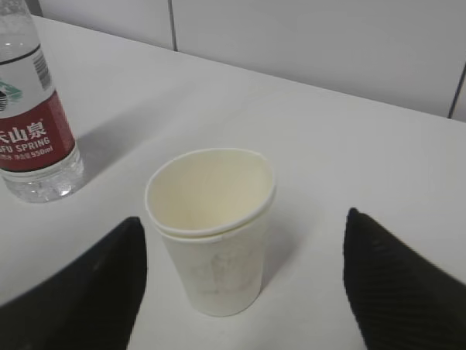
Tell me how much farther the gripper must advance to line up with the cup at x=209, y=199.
12.3 cm

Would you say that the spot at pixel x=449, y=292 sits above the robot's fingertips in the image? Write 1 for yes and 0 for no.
0

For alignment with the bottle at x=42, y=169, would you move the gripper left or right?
left

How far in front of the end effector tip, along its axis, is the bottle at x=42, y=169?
18.7 cm

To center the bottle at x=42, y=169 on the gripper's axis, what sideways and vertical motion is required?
16.4 cm left, then 6.5 cm down

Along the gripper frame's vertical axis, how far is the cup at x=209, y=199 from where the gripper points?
5.8 cm down

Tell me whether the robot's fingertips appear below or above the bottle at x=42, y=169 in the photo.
below

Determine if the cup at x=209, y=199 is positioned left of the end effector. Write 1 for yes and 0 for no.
1

